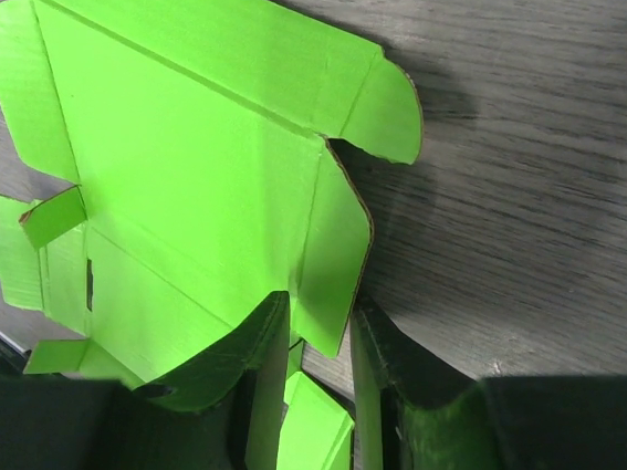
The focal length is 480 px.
depth of pixel (139, 84)
A rough figure will do.
Approx. 6 inches.
Distance of pixel (25, 218) from the lens? A rough figure will do.
Approx. 7 inches.
I wonder if pixel (296, 68) is further away from the camera than pixel (156, 399). Return a boolean.
True
Work out which of pixel (58, 329) and pixel (260, 170) is closer to the camera.
Pixel (260, 170).
what depth is pixel (493, 313) at
A rough figure will do.
Approx. 5 inches.
